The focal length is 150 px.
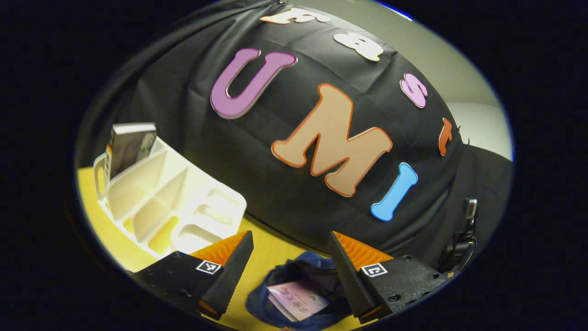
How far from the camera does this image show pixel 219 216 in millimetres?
259

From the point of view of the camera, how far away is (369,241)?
21.75 inches

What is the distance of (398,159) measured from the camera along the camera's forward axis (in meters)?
0.448

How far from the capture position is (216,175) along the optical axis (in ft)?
1.534

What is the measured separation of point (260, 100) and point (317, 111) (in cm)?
17.0

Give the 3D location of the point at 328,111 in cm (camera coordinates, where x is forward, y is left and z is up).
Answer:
(37.2, -9.6, 17.7)

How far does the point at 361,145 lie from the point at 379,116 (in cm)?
13.3

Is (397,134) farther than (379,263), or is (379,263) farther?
(397,134)

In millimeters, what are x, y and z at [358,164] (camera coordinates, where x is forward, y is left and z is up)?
(441, -206, 13)

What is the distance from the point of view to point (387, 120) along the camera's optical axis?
40.8 centimetres

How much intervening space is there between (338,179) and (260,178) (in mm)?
248

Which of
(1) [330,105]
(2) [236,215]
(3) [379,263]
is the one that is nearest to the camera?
(3) [379,263]

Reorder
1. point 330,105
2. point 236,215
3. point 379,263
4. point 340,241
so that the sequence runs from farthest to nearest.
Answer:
point 330,105 → point 236,215 → point 340,241 → point 379,263

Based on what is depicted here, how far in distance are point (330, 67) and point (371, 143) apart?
321 mm

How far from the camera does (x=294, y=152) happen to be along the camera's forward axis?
1.350 feet

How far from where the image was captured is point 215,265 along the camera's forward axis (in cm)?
6.2

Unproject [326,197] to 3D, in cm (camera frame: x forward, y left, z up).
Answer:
(47.5, -10.9, -11.4)

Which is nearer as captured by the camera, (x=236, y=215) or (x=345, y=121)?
(x=236, y=215)

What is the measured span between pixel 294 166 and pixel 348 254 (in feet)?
1.168

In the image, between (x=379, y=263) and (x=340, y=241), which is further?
(x=340, y=241)

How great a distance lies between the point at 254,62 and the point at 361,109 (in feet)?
1.294

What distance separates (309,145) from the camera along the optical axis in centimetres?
40.8

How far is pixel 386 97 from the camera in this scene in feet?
1.277
